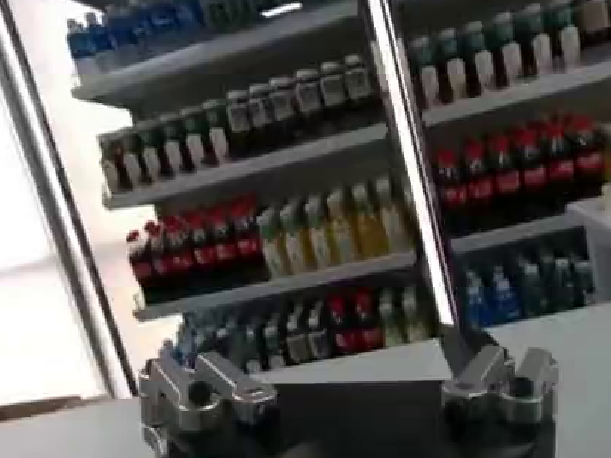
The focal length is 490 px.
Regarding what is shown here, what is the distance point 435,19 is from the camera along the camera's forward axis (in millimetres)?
1477

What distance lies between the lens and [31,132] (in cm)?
227.2

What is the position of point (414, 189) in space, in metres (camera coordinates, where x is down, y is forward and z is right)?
(-0.097, 1.204, 0.273)

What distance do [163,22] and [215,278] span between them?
0.78 m

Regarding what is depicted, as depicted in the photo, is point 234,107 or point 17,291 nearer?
point 234,107

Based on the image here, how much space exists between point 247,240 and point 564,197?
2.945ft

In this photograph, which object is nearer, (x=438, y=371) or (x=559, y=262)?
(x=438, y=371)

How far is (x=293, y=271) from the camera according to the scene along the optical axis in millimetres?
1446

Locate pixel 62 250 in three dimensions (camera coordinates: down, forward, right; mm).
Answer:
(100, 2321, -1119)

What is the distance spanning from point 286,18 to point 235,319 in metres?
0.94

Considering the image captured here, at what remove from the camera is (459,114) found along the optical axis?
1.30 m

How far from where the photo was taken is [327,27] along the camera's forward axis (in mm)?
1423

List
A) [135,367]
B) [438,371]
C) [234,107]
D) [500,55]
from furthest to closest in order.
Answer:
[135,367], [234,107], [500,55], [438,371]

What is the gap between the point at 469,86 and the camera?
1.33 m

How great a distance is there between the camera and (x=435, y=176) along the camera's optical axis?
130.8 centimetres

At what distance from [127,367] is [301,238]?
655mm

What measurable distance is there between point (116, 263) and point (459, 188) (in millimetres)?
1631

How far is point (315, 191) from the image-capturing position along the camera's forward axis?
1737 millimetres

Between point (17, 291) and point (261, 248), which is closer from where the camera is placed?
point (261, 248)

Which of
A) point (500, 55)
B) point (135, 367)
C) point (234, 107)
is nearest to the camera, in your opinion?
point (500, 55)

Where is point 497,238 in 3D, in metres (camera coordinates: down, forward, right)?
(0.026, 1.277, 0.513)

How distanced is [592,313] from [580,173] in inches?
32.35

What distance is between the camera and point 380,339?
141.0 centimetres
